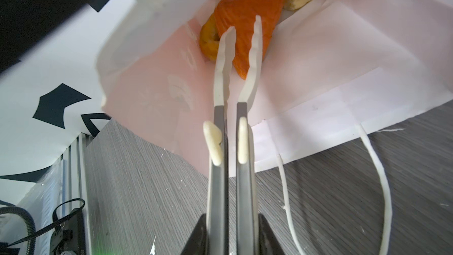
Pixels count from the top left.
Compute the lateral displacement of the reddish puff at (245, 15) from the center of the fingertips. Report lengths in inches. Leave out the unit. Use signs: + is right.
0.7
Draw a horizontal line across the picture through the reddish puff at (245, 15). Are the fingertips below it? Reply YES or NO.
YES
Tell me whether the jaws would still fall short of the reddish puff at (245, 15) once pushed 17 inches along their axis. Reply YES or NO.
NO
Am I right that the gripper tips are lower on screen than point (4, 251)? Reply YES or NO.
NO
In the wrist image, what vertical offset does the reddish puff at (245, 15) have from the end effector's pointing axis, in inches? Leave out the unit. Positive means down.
-4.1
